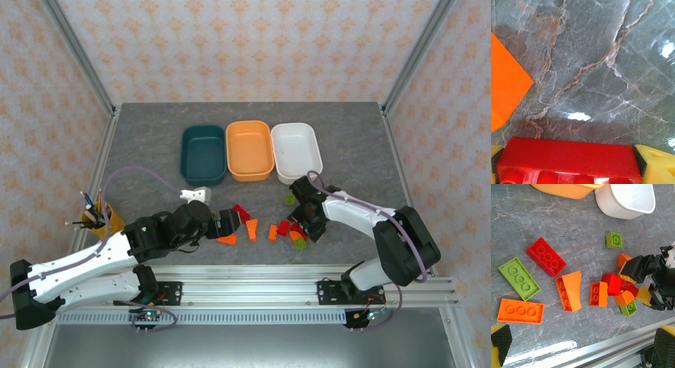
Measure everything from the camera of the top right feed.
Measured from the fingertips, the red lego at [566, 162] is 0.014 meters away.
